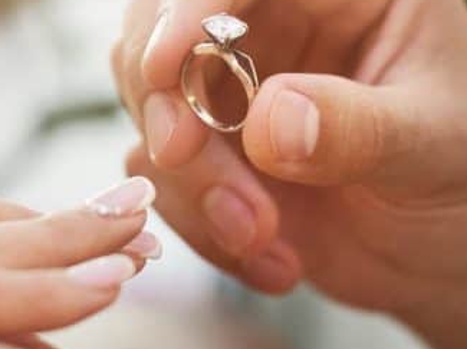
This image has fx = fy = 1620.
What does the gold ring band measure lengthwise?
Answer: About 2.6 cm
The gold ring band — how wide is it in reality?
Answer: About 1.7 cm
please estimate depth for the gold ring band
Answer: About 36.9 cm
